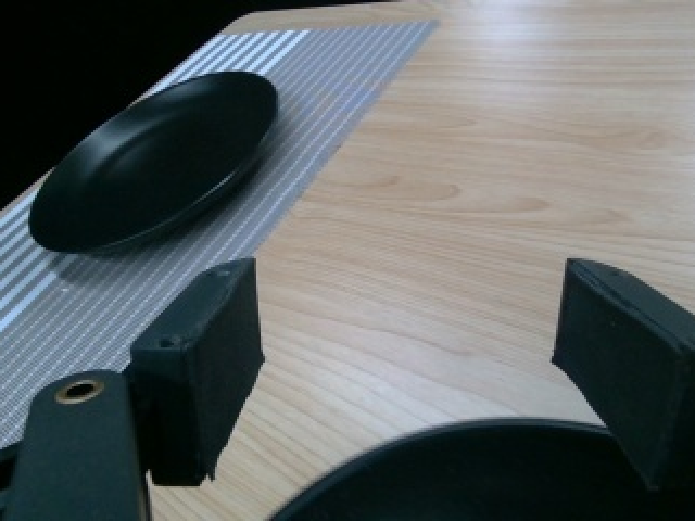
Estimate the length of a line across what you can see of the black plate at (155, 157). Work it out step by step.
Real size ≈ 20.5 cm
Edges: (31, 235), (276, 95)
Apparent size = √((276 − 31)² + (235 − 95)²) = 282 px
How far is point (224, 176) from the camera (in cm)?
34.5
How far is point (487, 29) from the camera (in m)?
0.384
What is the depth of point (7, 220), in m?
0.426
